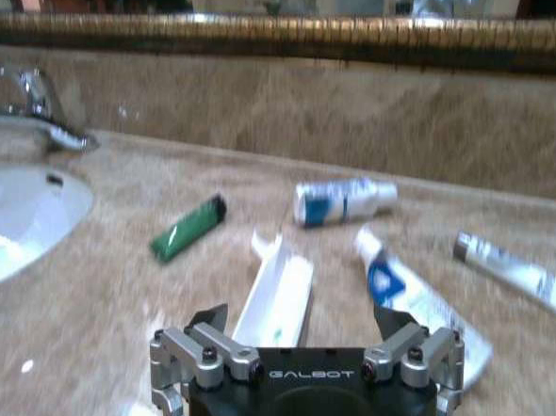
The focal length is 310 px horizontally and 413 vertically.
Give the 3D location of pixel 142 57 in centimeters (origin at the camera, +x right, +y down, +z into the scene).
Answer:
(-25.2, -21.0, 58.1)

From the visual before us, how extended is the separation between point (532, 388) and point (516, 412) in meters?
0.028

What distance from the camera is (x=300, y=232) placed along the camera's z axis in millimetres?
400

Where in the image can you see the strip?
[280, 297]

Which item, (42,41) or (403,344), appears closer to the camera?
(403,344)

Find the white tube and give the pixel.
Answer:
(344, 200)

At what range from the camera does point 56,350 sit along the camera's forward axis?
28.2 cm

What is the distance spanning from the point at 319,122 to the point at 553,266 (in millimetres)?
333

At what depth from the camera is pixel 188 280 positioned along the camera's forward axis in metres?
0.342

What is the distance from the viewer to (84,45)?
0.619 meters

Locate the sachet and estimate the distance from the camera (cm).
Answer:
(407, 296), 29.6 cm

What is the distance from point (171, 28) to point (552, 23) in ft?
1.762

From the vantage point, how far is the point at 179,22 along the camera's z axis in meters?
0.520

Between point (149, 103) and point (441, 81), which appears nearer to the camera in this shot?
point (441, 81)

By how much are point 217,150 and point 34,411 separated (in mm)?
409

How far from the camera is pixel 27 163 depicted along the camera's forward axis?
0.602m

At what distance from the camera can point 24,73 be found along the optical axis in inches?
22.03

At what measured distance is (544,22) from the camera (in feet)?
1.180

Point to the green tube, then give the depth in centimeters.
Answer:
(188, 228), 38.1 centimeters

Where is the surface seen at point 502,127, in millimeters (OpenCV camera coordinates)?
(312, -84, 417)

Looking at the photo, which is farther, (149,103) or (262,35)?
(149,103)
